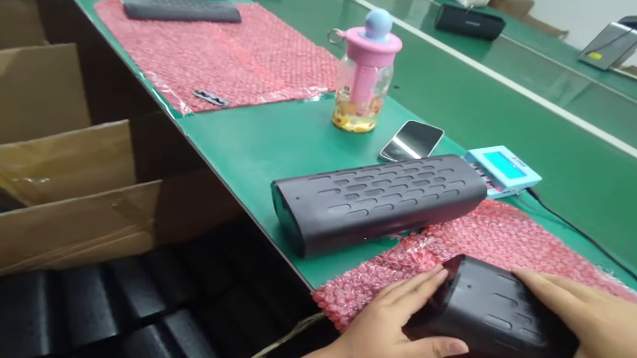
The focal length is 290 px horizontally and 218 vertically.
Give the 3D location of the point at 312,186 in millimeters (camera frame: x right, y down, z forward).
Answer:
(-4, 10, 271)

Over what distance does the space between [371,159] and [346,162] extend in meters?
0.042

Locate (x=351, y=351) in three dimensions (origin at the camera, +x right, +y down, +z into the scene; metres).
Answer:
(0.023, 0.175, 0.190)

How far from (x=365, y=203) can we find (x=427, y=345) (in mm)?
161

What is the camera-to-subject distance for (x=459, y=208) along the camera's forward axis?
11.57 inches

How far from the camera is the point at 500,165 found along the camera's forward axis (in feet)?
1.329

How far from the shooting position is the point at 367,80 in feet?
1.444

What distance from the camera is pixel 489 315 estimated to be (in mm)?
173

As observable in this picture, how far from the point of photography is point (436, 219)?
0.291 meters

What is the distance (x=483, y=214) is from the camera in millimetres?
369

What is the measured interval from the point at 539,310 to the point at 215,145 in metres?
0.461

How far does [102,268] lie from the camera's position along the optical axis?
2.457ft

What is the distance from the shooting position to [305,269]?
0.298 meters

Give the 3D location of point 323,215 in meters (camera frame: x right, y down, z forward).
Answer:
(0.005, 0.042, 0.247)

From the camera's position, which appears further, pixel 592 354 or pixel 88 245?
pixel 88 245

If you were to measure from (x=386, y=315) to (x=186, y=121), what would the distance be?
1.502 ft

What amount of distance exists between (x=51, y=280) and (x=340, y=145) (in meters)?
0.754

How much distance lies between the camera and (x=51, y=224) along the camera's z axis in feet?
1.939

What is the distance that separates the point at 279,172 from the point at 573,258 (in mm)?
434
